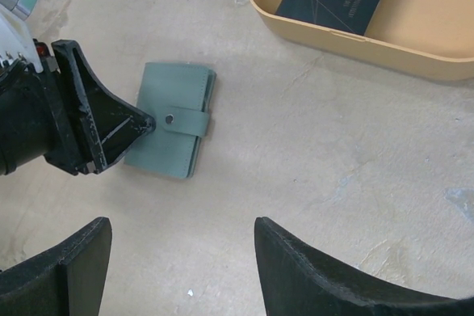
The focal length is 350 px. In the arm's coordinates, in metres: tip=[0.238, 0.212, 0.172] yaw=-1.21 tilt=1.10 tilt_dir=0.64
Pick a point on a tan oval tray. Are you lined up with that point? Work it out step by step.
Tan oval tray: at (444, 32)
Where the gripper would land if lowered vertically: (277, 228)
Offset right in the image ≈ 0.125 m
Offset up in the image ≈ 0.135 m
Image right, in the arm's axes = (cos(yaw), sin(yaw)) = (cos(-1.21), sin(-1.21)) = (0.353, -0.936)
Image up, in the arm's axes = (-sin(yaw), cos(yaw)) = (0.936, 0.353)
Move = offset right × image right + offset up × image up = 0.125 × (0.353, -0.936) + 0.135 × (0.936, 0.353) = (0.170, -0.069) m
New position = tip + move = (0.238, 0.212) + (0.170, -0.069) = (0.408, 0.143) m
Distance to move = √(0.170² + (-0.069)²) = 0.183 m
Lined up (within 0.02 m)? 0.183 ≥ 0.02, so no
